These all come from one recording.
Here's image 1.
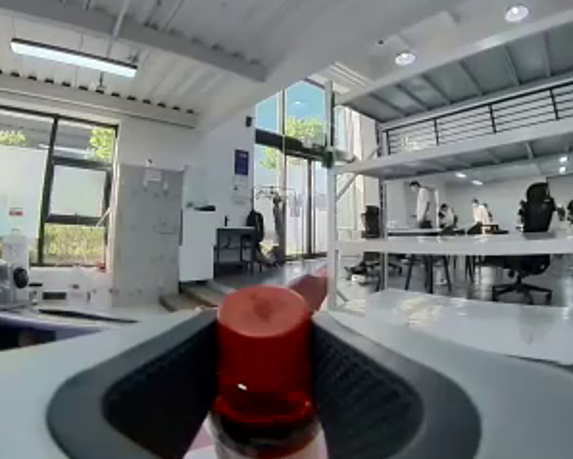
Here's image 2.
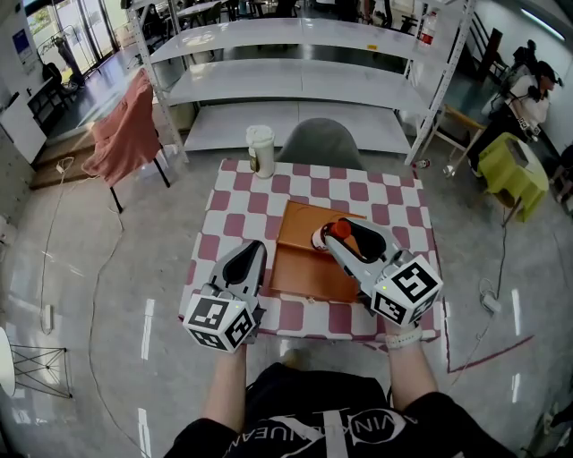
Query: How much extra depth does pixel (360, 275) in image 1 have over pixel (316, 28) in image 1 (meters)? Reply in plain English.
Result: The gap is 2.00 metres.
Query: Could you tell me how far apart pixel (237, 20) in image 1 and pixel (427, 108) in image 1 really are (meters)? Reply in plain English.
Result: approx 1.75 metres
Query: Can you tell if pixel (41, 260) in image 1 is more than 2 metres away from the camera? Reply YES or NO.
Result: YES
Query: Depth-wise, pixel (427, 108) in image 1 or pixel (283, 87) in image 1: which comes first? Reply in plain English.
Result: Pixel (427, 108) in image 1 is closer.
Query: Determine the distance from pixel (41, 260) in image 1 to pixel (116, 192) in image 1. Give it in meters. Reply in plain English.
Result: It's about 1.48 metres.
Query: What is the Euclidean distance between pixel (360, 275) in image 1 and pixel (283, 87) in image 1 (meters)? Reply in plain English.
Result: Estimated: 2.79 metres.
